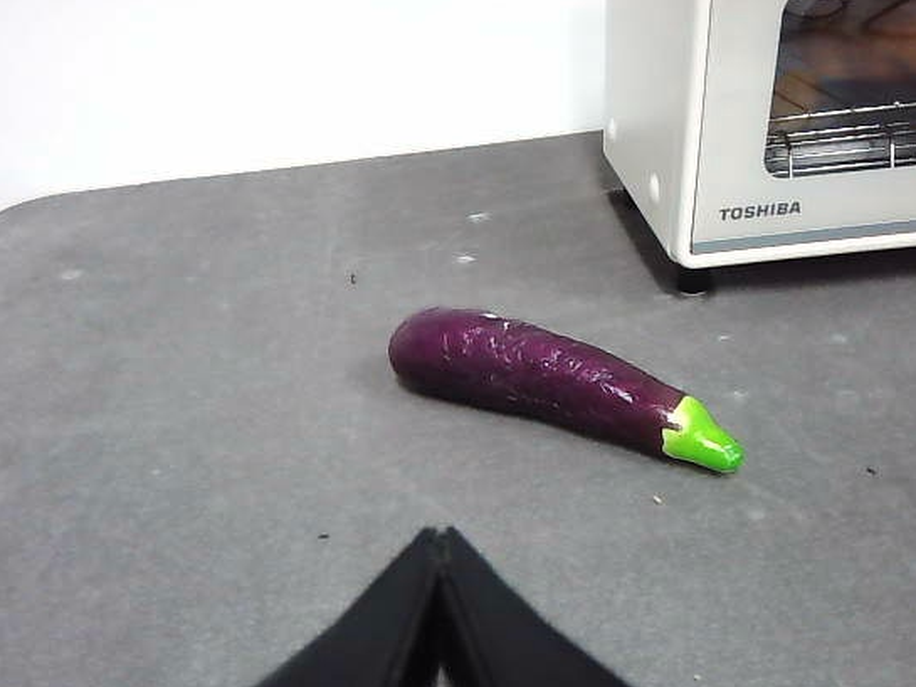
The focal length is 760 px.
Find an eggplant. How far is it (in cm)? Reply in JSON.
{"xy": [558, 385], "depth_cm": 33.1}
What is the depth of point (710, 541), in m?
0.28
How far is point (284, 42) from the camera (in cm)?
68.3
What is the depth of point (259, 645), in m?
0.27
